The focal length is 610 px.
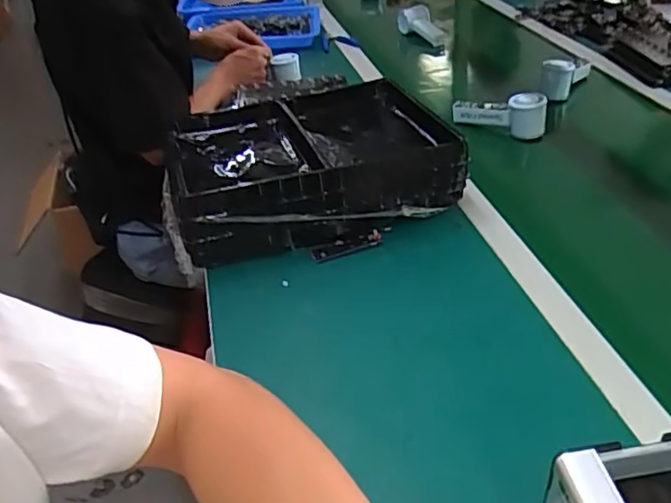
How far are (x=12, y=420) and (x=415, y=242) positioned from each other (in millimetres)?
538

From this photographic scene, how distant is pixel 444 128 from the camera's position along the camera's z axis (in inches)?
35.66

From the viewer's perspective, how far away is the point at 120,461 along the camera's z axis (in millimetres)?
341

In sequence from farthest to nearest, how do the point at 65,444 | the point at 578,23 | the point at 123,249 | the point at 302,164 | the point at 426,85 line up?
1. the point at 426,85
2. the point at 578,23
3. the point at 123,249
4. the point at 302,164
5. the point at 65,444

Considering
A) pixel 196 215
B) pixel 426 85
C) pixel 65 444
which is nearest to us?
pixel 65 444

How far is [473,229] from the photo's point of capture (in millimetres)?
790

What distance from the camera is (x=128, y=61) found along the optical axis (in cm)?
91.7

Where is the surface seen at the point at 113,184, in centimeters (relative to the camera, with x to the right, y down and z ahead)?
(-39.9, -12.0, 110.1)

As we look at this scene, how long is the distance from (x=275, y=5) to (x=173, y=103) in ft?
2.344

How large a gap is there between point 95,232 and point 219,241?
56.9 cm

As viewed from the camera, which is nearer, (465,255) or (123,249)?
(465,255)

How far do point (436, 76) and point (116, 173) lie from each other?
2.363 ft

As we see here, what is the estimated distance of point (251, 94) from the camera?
1.152 meters

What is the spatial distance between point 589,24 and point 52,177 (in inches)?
49.93

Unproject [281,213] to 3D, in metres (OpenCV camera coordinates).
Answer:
(-0.066, -0.046, 0.738)

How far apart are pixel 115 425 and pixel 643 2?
56.73 inches

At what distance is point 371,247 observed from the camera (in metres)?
0.771

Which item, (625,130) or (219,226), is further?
(625,130)

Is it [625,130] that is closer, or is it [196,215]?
[196,215]

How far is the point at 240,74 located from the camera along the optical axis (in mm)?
1183

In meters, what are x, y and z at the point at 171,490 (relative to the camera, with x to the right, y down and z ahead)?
(-0.359, 0.521, 1.338)

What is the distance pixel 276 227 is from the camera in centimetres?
74.9

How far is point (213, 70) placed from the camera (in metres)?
1.209
